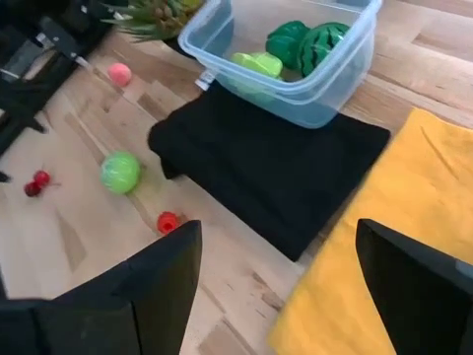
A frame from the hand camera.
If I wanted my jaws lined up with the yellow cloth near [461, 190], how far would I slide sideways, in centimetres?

It comes to 14.6 centimetres to the right.

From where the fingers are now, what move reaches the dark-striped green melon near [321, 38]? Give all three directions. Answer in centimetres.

5.0 centimetres to the right, 7.2 centimetres up and 21.2 centimetres forward in the hand's frame.

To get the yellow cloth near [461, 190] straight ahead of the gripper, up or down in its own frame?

In the gripper frame, pointing straight at the yellow cloth near [461, 190] requires the gripper to move down.

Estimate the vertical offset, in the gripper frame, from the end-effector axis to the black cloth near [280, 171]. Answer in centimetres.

For the arm to point straight at the black cloth near [280, 171], its up/down shift in the gripper's own frame is 4.7 centimetres down.

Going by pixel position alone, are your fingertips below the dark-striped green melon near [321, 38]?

Yes.

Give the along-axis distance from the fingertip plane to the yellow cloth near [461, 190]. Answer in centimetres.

I'd say 12.5 centimetres.

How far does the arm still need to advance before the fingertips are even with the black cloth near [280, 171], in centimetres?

Around 19.6 centimetres forward.

